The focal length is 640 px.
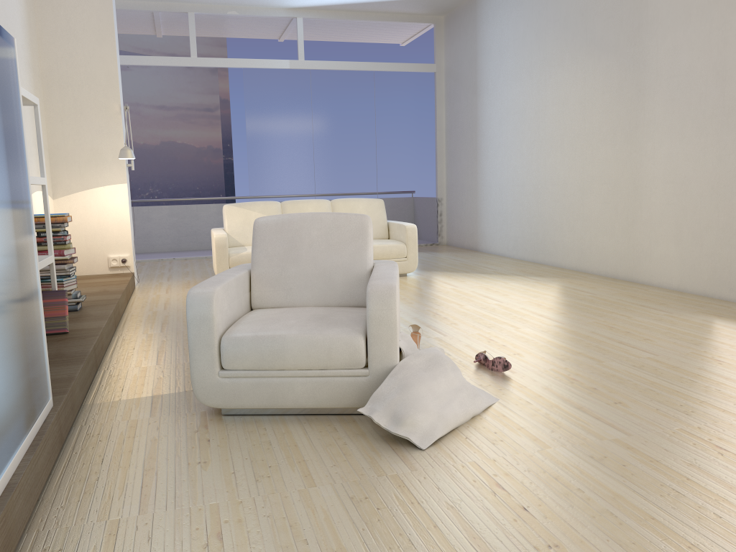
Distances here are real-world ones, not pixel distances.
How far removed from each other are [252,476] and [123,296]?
11.9 ft

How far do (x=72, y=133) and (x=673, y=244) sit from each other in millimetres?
5814

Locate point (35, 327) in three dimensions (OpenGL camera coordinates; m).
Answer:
(-1.21, -0.19, -2.33)

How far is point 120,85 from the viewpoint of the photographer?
6586mm

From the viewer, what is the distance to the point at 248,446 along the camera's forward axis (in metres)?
2.48

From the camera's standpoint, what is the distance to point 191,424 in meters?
2.73

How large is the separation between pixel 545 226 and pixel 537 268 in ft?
1.91

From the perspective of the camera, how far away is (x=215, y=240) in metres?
6.35

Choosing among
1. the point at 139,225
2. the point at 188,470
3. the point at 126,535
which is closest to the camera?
the point at 126,535

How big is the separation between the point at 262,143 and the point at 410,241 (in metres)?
3.60

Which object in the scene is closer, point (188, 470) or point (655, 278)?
point (188, 470)

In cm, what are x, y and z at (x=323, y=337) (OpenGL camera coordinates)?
(-19, -26, -272)

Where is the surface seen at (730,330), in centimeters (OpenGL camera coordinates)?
(233, -35, -410)

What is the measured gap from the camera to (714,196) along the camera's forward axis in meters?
5.14

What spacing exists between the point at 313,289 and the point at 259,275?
0.29m

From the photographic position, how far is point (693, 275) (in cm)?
541

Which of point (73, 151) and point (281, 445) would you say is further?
point (73, 151)

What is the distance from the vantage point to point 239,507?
78.9 inches

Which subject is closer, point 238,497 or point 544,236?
point 238,497

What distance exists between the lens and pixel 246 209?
23.1 feet

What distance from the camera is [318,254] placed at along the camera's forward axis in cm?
327

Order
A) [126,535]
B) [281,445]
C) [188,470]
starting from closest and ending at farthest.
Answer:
1. [126,535]
2. [188,470]
3. [281,445]

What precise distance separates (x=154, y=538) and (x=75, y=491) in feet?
1.56
